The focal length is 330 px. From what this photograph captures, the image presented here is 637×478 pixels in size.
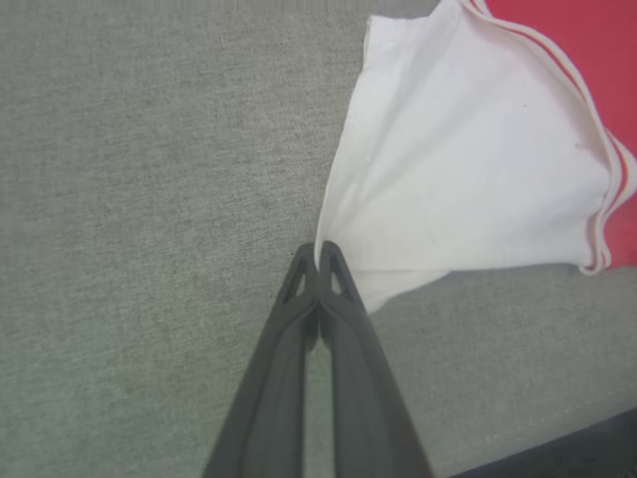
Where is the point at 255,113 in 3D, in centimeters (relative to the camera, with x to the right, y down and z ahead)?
(-2.8, -5.6, 14.4)

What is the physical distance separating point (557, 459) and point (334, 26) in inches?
8.55

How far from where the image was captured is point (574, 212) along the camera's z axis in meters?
0.135

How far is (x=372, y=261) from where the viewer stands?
0.132 metres

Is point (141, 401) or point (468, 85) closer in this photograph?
point (141, 401)

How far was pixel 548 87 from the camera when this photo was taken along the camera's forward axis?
0.467 feet

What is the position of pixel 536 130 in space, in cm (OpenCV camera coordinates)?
(9.9, -4.9, 13.9)

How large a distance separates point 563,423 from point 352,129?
152mm

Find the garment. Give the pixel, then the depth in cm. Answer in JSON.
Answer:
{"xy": [461, 179], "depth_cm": 13.6}

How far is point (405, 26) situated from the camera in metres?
0.153

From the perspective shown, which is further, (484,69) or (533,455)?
(484,69)

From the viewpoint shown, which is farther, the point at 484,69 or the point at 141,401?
the point at 484,69

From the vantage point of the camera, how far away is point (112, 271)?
0.130 metres

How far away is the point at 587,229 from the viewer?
0.136 meters

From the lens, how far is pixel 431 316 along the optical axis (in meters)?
0.132

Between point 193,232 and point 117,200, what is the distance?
3.5 centimetres

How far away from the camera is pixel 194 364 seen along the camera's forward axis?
0.412ft

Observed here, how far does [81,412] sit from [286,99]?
0.488 ft
